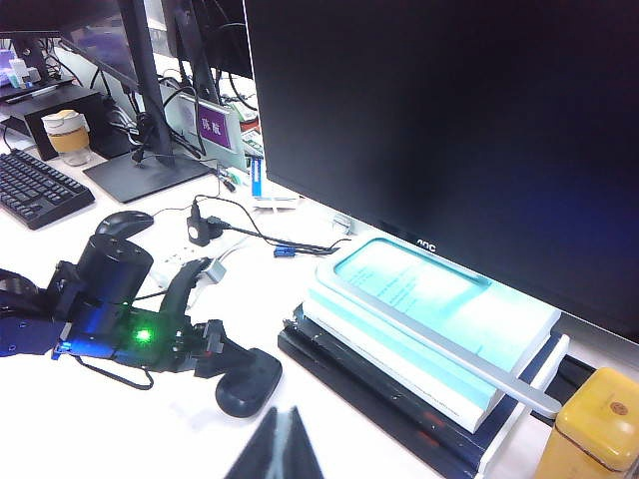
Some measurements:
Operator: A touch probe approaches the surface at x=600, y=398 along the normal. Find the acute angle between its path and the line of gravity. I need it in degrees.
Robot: 3 deg
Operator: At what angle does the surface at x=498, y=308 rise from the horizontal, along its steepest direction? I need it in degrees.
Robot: 1 deg
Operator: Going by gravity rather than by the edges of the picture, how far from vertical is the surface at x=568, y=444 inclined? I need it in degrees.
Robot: 2 deg
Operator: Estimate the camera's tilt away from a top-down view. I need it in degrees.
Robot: 54 deg
